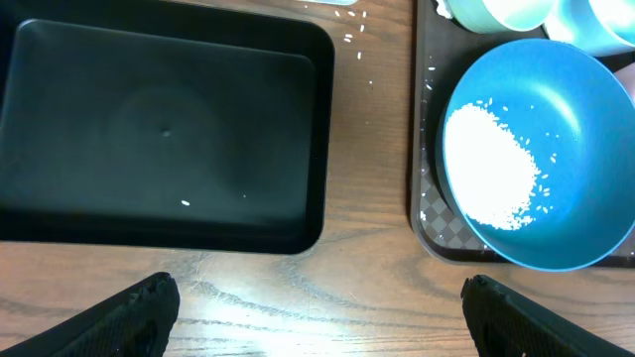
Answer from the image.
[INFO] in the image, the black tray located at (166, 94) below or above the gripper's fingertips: above
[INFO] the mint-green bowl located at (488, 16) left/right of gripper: right
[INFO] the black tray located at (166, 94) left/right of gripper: left
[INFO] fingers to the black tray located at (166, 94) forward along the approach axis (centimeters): 20.2
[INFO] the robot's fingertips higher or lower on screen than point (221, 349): higher
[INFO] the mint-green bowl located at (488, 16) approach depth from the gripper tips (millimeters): 234
